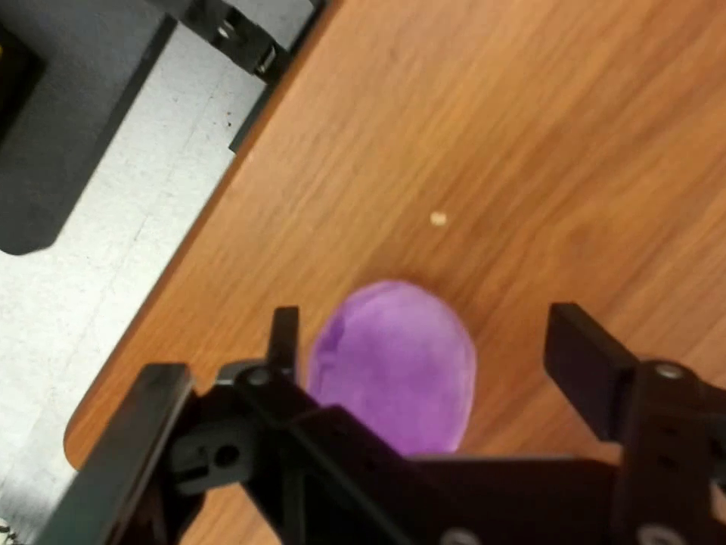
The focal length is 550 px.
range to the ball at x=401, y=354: 19cm
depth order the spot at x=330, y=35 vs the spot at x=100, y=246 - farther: the spot at x=100, y=246
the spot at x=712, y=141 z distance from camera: 20cm
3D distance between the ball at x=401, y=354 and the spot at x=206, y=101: 80cm
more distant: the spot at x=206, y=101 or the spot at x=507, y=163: the spot at x=206, y=101
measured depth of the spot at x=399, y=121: 20cm
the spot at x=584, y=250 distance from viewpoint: 21cm
